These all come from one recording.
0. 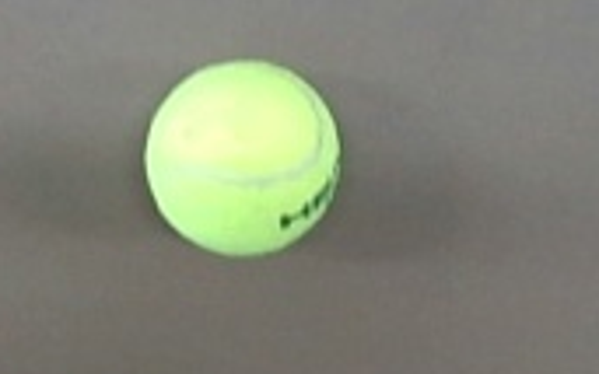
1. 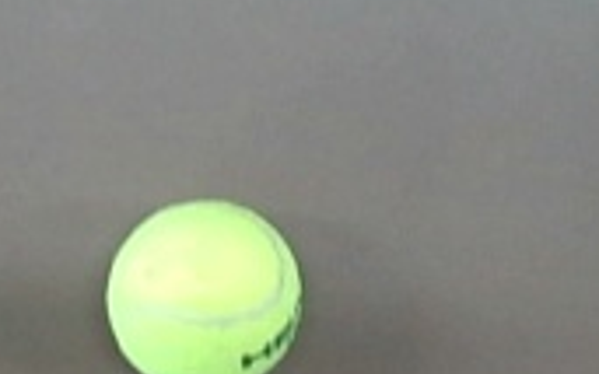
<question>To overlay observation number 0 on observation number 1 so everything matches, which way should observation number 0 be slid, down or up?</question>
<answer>down</answer>
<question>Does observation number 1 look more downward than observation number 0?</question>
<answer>no</answer>
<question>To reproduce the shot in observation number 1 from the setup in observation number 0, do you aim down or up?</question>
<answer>up</answer>
